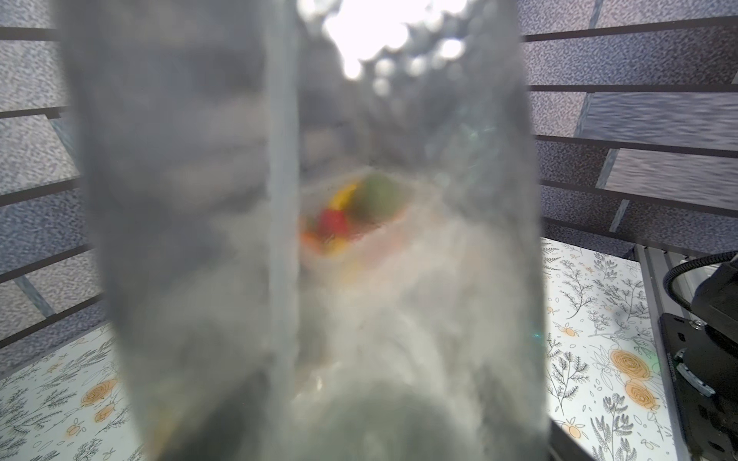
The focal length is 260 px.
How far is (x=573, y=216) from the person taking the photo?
0.60m

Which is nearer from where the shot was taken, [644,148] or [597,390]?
[597,390]

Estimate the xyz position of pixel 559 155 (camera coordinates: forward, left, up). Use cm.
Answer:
(56.9, -40.8, 15.2)

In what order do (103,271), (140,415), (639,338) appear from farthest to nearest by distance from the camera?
(639,338), (103,271), (140,415)

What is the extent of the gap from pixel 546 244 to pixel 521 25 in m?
0.42

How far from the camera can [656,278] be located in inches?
18.25

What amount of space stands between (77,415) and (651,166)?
955mm

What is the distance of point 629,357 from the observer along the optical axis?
1.129ft

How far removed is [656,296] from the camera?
42.9cm

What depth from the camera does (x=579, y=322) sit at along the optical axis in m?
0.39

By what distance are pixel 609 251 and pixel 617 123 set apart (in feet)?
0.85

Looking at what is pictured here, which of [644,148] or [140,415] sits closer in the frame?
[140,415]

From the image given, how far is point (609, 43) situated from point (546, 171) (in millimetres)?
230

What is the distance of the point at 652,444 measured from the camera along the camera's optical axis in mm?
266

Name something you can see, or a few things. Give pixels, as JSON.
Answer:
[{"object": "thin dip tube", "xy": [283, 200]}]

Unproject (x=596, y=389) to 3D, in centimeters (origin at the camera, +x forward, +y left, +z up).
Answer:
(31.2, -26.9, -18.2)

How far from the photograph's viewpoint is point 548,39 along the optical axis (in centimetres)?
50.6

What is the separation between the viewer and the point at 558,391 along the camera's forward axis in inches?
12.26
